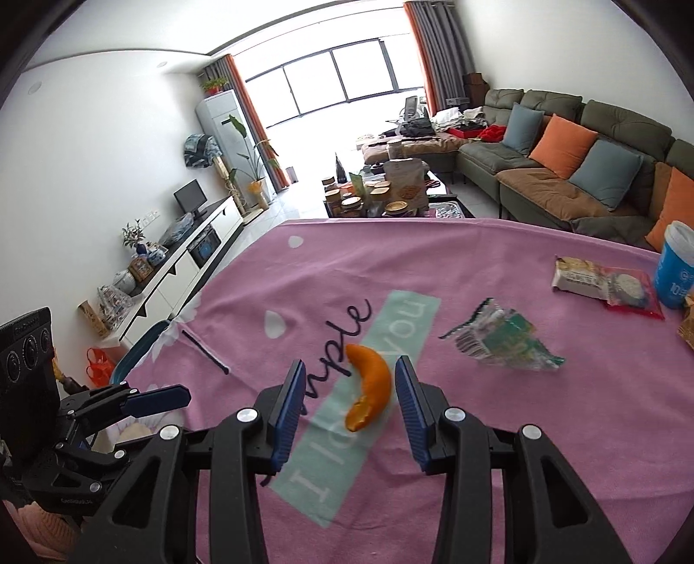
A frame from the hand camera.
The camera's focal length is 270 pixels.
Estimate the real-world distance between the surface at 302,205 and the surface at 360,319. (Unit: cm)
280.6
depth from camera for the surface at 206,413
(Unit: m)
0.193
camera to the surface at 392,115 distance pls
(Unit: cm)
379.3
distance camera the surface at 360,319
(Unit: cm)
23.0
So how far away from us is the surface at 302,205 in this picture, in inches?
109.2
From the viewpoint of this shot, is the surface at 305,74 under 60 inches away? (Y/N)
N
